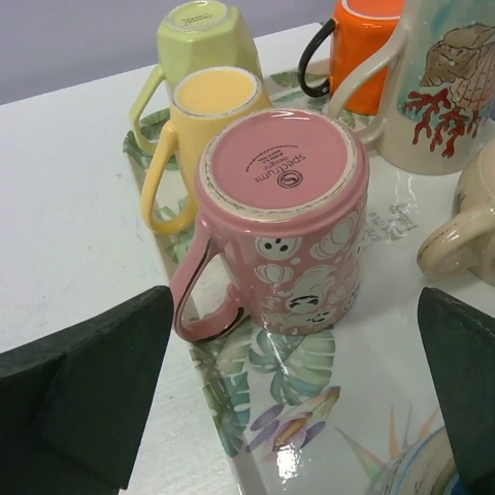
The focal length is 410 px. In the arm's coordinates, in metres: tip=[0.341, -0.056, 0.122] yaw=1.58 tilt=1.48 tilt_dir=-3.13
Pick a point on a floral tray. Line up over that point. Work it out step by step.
Floral tray: pixel (325, 411)
Going straight down, the gripper lands at: (309, 388)
Gap right in the picture ≈ 0.009 m
Gap up in the picture ≈ -0.014 m
Picture right, in the arm's axes = (cos(yaw), sin(yaw)) = (cos(1.58), sin(1.58)) = (-0.009, 1.000)
Picture up, in the arm's axes = (-sin(yaw), cos(yaw)) = (-1.000, -0.009)
Move = gap right · picture right + gap up · picture up = 0.009 · (-0.009, 1.000) + (-0.014) · (-1.000, -0.009) = (0.014, 0.009) m
New position = tip + move = (0.341, -0.056) + (0.014, 0.009) = (0.355, -0.047) m
Distance to move = √(0.014² + 0.009²) = 0.017 m
Lined up before the move (within 0.02 m)? 0.017 < 0.02, so yes
